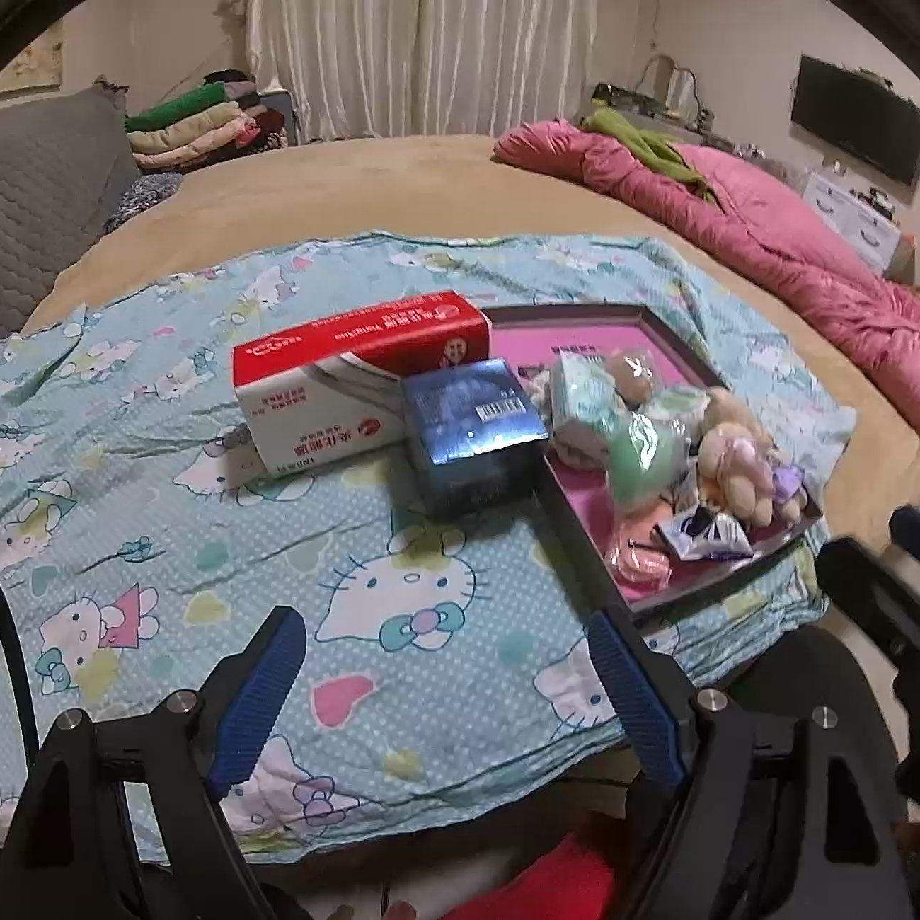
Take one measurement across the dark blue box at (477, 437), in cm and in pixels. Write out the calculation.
Actual size ≈ 9.2 cm
Edges: (460, 366), (493, 502)
Apparent size = sqrt((493 - 460)^2 + (502 - 366)^2) = 140 px
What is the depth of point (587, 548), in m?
0.246
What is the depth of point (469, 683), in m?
0.222
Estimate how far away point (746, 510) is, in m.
0.230
